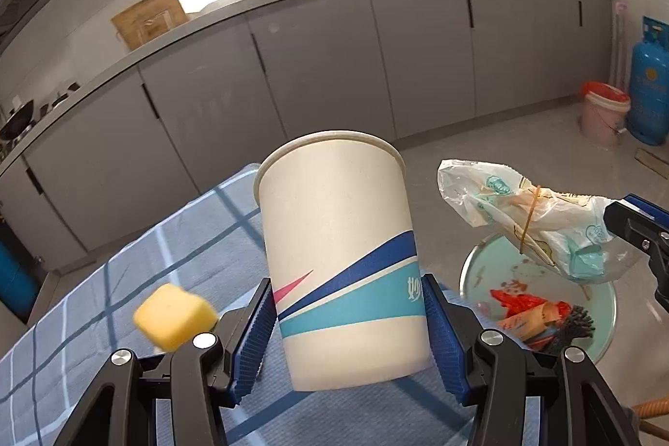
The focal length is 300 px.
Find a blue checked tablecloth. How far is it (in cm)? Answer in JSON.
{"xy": [106, 325], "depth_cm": 24.3}
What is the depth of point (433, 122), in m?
1.21
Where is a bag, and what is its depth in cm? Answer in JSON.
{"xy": [518, 214], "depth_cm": 16.6}
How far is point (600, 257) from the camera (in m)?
0.13
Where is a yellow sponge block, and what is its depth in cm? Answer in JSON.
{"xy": [174, 316], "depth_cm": 18.8}
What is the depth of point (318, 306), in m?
0.09
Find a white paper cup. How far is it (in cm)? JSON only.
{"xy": [339, 253], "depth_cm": 9.4}
